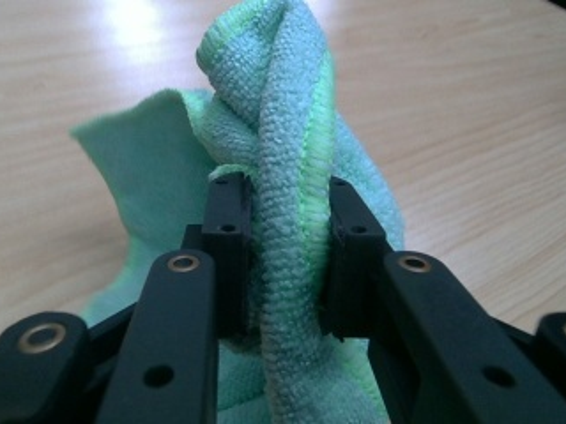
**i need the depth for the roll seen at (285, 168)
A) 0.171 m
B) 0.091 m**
B

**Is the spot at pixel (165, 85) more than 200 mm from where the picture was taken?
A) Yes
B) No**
A

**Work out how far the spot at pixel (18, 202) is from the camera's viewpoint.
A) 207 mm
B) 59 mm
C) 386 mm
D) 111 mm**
A

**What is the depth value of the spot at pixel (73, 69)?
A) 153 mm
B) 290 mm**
B

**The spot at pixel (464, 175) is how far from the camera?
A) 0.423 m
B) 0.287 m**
B

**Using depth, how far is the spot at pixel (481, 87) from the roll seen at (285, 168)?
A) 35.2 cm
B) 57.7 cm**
A

